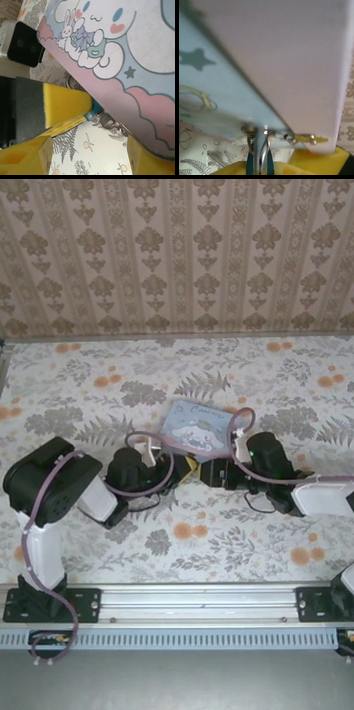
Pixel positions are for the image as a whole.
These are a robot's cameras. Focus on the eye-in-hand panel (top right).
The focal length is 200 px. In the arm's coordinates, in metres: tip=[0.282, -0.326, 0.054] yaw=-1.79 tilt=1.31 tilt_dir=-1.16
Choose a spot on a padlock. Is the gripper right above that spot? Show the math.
Padlock: at (259, 153)
Where the gripper would land: (190, 166)
Offset right in the picture ~ -0.016 m (measured parallel to the ground, though from here the point appears right of the landing spot)
Offset up in the picture ~ 0.010 m
Picture right, in the arm's axes = (cos(yaw), sin(yaw)) = (cos(-1.79), sin(-1.79)) = (-0.217, -0.976)
Picture up, in the arm's axes = (-sin(yaw), cos(yaw)) = (0.976, -0.217)
Move = offset right * picture right + offset up * picture up = -0.016 * (-0.217, -0.976) + 0.010 * (0.976, -0.217) = (0.013, 0.013) m
New position = tip + move = (0.282, -0.326) + (0.013, 0.013) = (0.295, -0.313) m
Distance to move = sqrt(0.013**2 + 0.013**2) = 0.018 m
Lined up (within 0.02 m)? 0.018 < 0.02, so yes
